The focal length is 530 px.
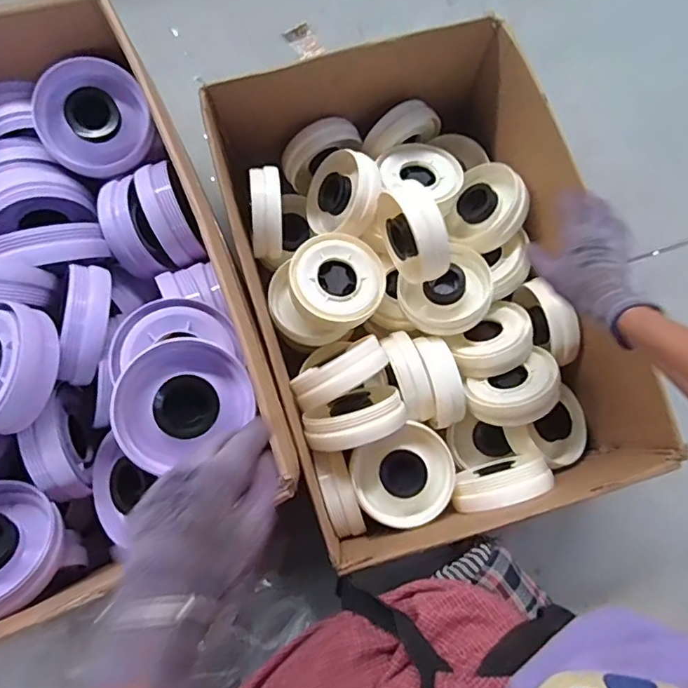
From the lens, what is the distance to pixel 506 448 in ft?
2.502

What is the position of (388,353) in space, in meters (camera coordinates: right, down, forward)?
(0.061, 0.013, 0.729)

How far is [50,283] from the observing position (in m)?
0.584

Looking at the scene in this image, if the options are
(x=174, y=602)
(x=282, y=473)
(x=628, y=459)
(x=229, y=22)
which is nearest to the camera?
(x=174, y=602)

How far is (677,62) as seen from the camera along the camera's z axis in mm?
1036

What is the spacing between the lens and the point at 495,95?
769 mm

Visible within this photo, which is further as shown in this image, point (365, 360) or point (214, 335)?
point (365, 360)

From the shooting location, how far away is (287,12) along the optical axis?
975 mm

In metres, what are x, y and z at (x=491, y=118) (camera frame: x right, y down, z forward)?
(0.223, -0.342, 0.796)

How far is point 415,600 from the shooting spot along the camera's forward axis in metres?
0.455

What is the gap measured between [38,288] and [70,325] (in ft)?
0.263

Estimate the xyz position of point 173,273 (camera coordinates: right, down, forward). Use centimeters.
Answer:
(-20.3, -8.5, 62.7)

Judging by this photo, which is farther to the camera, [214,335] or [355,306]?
[355,306]

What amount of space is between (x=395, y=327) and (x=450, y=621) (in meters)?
0.418

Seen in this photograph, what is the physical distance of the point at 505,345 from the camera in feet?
2.433

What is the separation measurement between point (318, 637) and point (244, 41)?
3.184 ft

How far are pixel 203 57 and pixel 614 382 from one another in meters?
0.902

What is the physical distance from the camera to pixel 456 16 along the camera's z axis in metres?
0.990

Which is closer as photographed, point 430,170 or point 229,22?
point 430,170

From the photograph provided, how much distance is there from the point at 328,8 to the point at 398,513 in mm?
907

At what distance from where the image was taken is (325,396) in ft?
2.248

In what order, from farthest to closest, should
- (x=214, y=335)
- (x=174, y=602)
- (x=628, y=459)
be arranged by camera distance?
(x=628, y=459), (x=214, y=335), (x=174, y=602)

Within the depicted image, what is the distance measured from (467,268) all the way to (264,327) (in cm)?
32.0
